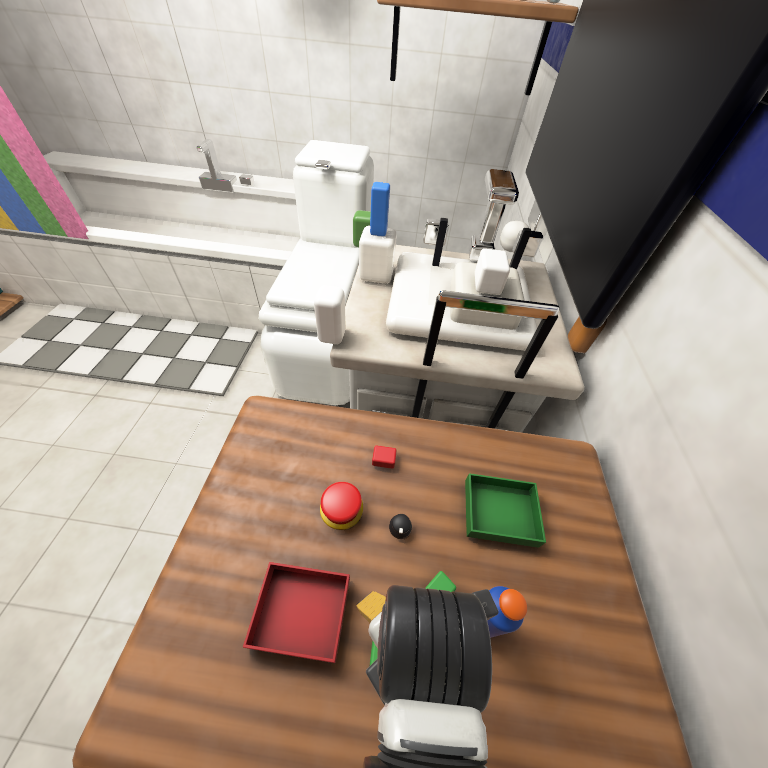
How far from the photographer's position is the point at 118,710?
19.35 inches

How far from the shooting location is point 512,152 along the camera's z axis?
85.51 inches

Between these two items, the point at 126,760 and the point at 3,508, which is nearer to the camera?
the point at 126,760

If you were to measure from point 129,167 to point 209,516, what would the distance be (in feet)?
9.19

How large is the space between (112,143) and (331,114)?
1616mm

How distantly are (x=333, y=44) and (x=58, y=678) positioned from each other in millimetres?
3028

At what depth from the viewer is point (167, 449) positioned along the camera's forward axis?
1.64 meters

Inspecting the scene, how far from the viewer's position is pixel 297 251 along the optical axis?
1.69m

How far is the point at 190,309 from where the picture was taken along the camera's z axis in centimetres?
210.2

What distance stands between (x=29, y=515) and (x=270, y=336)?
1.22 metres

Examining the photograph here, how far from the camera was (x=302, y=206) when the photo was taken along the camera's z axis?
1.63 m

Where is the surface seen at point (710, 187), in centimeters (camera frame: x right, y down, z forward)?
(59.0, -35.5, 62.4)

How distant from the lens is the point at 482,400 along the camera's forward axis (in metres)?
1.10

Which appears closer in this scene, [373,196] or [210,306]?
[373,196]

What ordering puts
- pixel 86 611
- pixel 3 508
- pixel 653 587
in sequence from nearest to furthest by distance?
pixel 653 587 → pixel 86 611 → pixel 3 508

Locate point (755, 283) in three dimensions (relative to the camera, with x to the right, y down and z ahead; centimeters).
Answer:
(57.2, -15.5, 53.1)

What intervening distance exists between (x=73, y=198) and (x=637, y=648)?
147.30 inches

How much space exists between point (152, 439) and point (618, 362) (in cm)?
190.7

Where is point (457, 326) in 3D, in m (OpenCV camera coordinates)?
(0.204, -0.160, 0.960)

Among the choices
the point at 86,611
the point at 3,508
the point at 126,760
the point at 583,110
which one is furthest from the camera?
the point at 3,508

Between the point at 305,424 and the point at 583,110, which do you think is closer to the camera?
the point at 305,424

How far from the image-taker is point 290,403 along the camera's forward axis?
854 millimetres

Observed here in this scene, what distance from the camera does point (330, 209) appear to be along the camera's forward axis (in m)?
1.62
